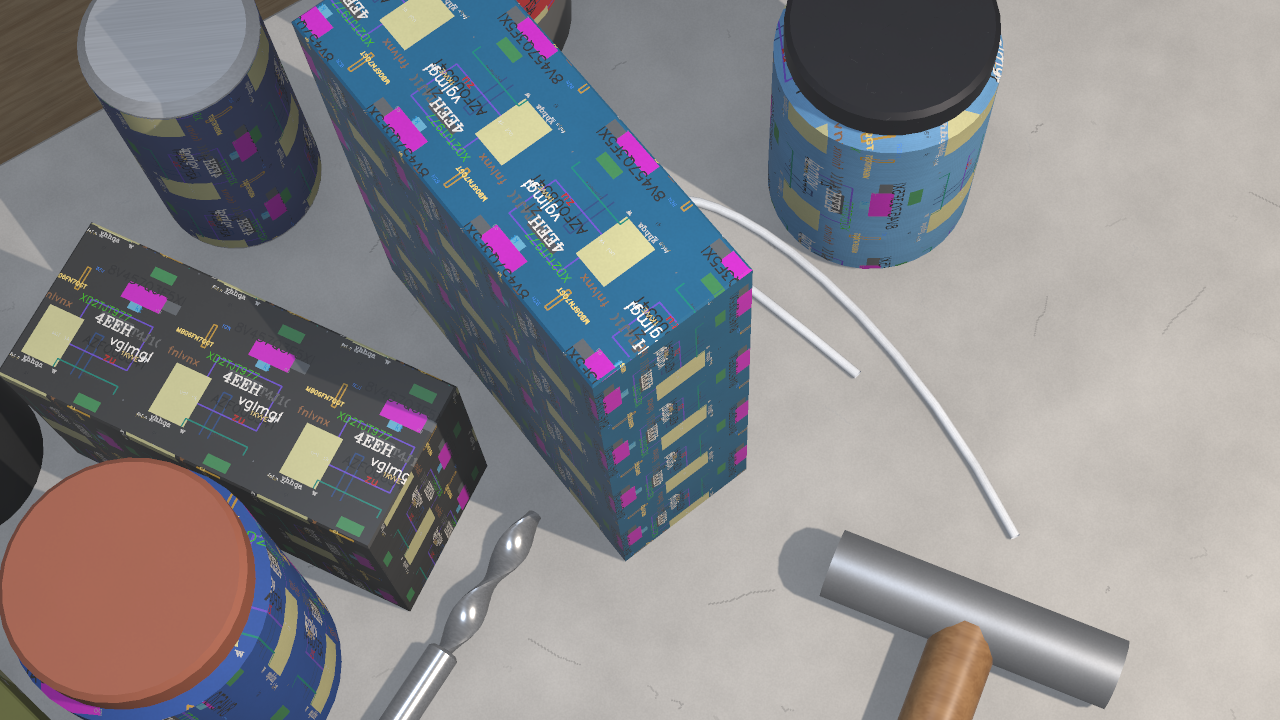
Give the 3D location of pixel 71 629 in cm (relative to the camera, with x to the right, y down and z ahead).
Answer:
(-17.3, 8.2, 59.3)

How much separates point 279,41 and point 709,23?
7.22 inches

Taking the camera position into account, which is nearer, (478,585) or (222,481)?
(222,481)

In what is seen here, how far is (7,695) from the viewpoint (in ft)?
2.318

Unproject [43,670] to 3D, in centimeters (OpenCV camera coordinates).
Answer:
(-18.0, 9.4, 58.9)

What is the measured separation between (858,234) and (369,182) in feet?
0.623

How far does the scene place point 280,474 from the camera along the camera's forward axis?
2.180 feet

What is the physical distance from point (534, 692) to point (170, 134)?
24.4 centimetres

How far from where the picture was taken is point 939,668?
701mm

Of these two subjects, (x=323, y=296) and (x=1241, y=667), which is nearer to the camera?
(x=1241, y=667)

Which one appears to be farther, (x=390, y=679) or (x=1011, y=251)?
(x=1011, y=251)

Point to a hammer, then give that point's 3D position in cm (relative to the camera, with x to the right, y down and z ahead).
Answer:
(970, 631), at (11.9, 9.8, 70.4)

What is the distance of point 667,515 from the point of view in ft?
2.397

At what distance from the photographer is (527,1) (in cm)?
76.2

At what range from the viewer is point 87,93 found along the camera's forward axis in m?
1.295

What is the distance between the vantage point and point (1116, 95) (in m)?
0.805

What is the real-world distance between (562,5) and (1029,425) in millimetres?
254

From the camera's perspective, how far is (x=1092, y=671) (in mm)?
697
